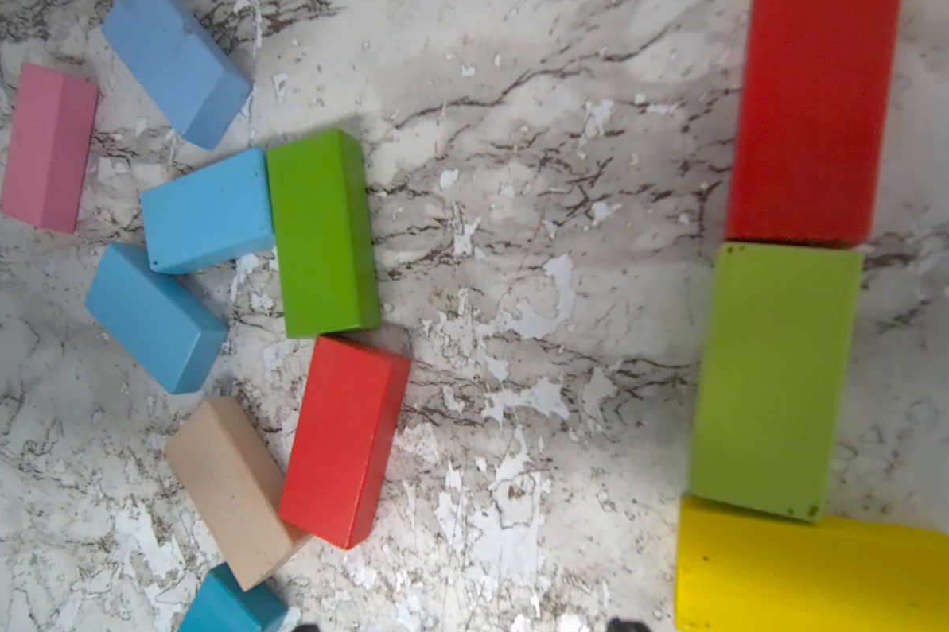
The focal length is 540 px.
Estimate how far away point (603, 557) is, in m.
0.16
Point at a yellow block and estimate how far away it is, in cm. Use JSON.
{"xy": [839, 591], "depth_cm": 12.6}
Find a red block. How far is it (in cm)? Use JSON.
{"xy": [823, 5], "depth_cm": 12.5}
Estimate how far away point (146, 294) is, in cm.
20.2
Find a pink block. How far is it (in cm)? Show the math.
Location: (54, 101)
Opposite edges: (10, 141), (86, 154)
Size in pixels = √((86 − 10)² + (154 − 141)²) = 77 px
Real size ≈ 3.2 cm
Distance from the camera = focal length × real size ÷ size in pixels = 540 × 3.2 ÷ 77 = 22.4 cm
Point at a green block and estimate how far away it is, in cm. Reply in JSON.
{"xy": [786, 289], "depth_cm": 12.9}
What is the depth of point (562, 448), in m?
0.16
